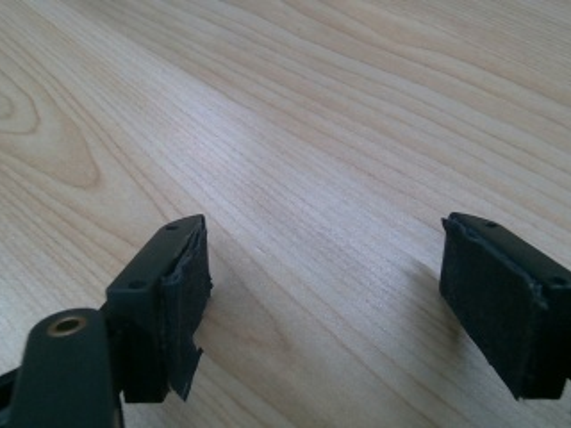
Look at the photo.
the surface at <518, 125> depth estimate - 136 millimeters
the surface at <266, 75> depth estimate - 150 millimeters
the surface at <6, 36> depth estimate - 165 millimeters
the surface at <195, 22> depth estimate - 169 millimeters
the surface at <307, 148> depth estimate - 131 millimeters
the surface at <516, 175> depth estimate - 125 millimeters
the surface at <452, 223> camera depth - 86 millimeters
